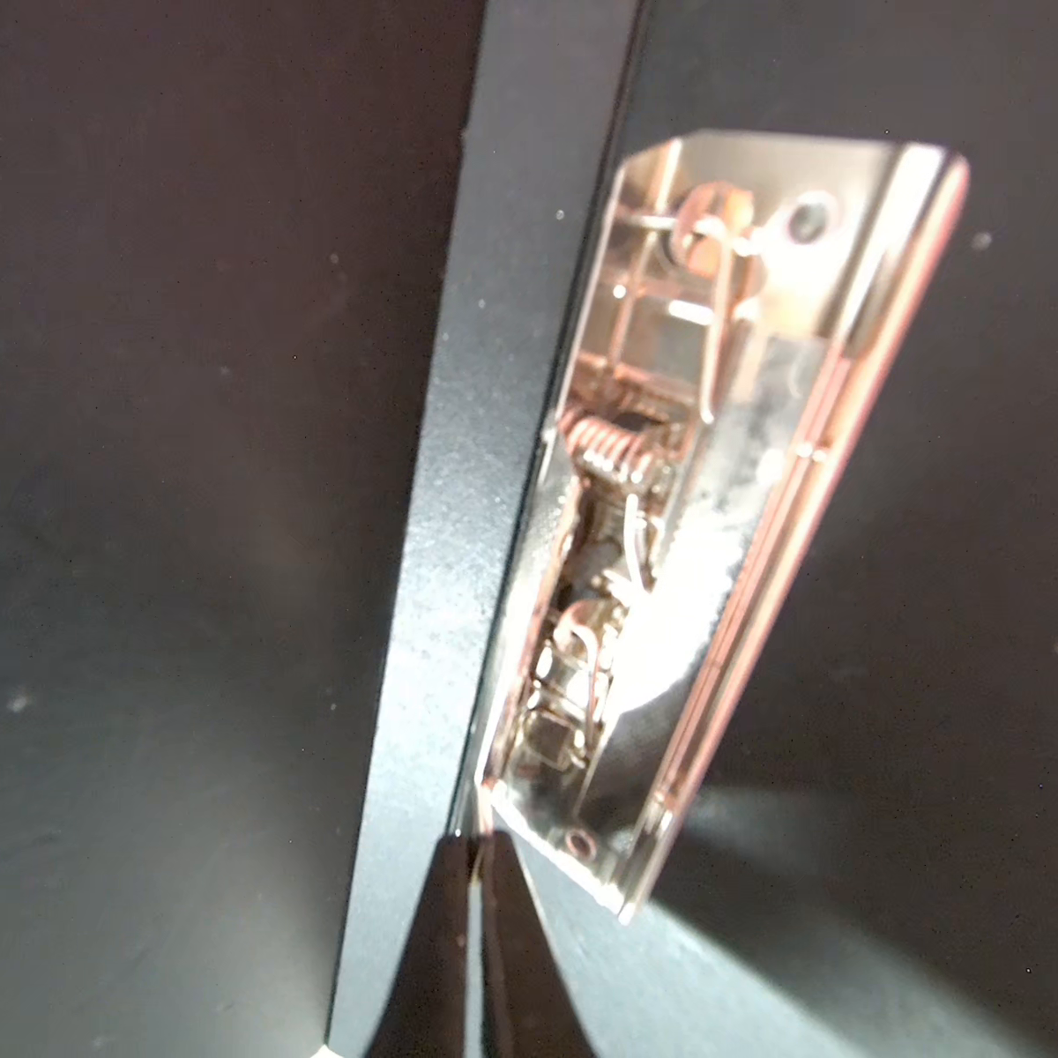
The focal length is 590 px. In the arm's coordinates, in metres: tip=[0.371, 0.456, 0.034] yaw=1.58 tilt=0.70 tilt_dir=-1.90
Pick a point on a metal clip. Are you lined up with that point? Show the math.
Metal clip: pixel (707, 512)
Going straight down, the gripper lands at: (499, 826)
Offset right in the picture: about 0.029 m
Offset up in the picture: about 0.056 m
Picture right, in the arm's axes = (cos(yaw), sin(yaw)) = (cos(1.58), sin(1.58)) = (-0.009, 1.000)
Picture up, in the arm's axes = (-sin(yaw), cos(yaw)) = (-1.000, -0.009)
Move = offset right * picture right + offset up * picture up = 0.029 * (-0.009, 1.000) + 0.056 * (-1.000, -0.009) = (-0.056, 0.028) m
Target = tip + move = (0.371, 0.456) + (-0.056, 0.028) = (0.315, 0.484) m
Length of the move = sqrt((-0.056)^2 + 0.028^2) = 0.063 m
Lined up (within 0.02 m)? 0.063 >= 0.02, so no
